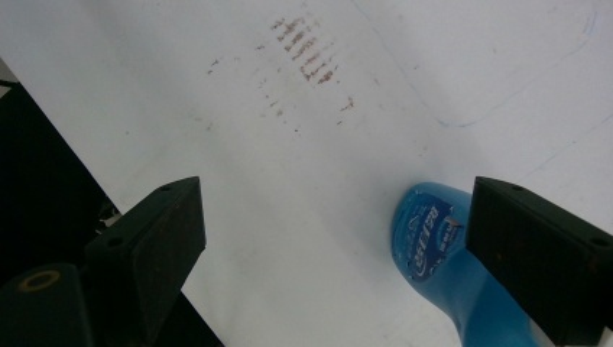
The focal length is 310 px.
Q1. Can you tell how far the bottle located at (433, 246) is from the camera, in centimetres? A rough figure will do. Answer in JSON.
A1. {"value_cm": 22}

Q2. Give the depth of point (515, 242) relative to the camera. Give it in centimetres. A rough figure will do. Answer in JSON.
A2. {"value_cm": 8}

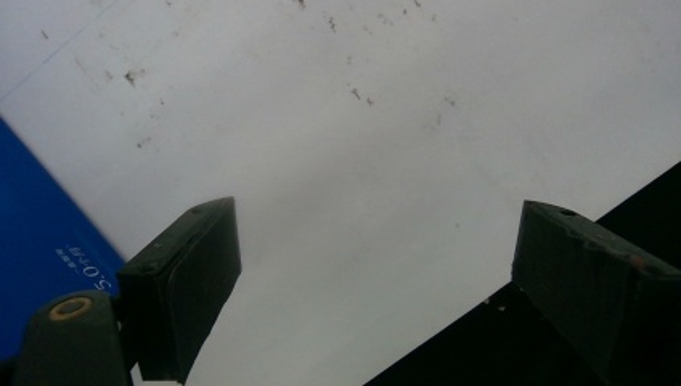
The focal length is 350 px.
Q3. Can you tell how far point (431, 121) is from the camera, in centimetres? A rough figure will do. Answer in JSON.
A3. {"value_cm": 22}

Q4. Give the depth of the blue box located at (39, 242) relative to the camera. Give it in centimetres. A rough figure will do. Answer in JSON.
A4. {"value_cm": 18}

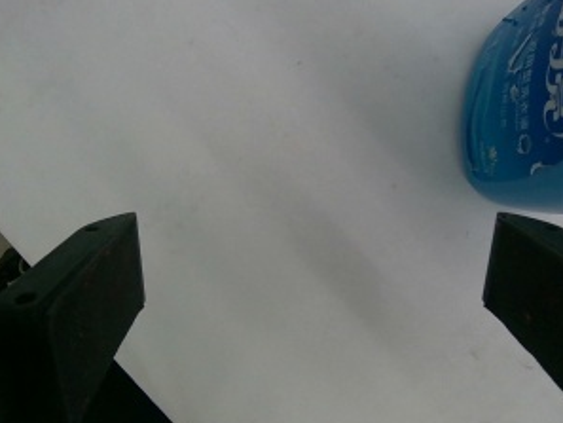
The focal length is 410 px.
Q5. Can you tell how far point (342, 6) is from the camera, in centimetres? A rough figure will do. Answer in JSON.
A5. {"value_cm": 20}

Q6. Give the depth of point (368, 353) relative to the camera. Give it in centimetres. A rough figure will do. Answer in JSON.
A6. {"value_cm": 21}

